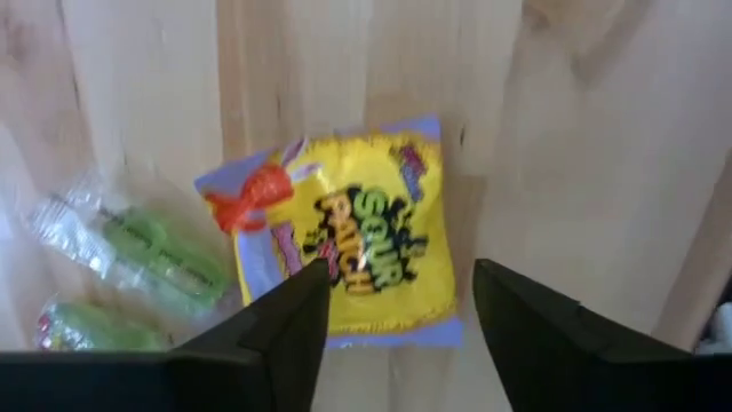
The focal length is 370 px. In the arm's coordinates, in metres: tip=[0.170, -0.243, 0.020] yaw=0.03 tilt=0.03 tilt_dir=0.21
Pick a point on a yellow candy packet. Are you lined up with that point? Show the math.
Yellow candy packet: at (332, 198)
Going straight down, the gripper lands at: (398, 251)
Error right in the picture: about -0.021 m
Error up in the picture: about 0.018 m
Picture right, in the arm's axes = (cos(yaw), sin(yaw)) = (cos(0.03), sin(0.03)) = (1.000, 0.030)
Picture up, in the arm's axes = (-sin(yaw), cos(yaw)) = (-0.030, 1.000)
Move = error right * picture right + error up * picture up = -0.021 * (1.000, 0.030) + 0.018 * (-0.030, 1.000) = (-0.022, 0.017) m
New position = tip + move = (0.170, -0.243) + (-0.022, 0.017) = (0.148, -0.226) m
Distance to move = sqrt((-0.022)^2 + 0.017^2) = 0.028 m
Lined up (within 0.02 m)? 0.028 >= 0.02, so no
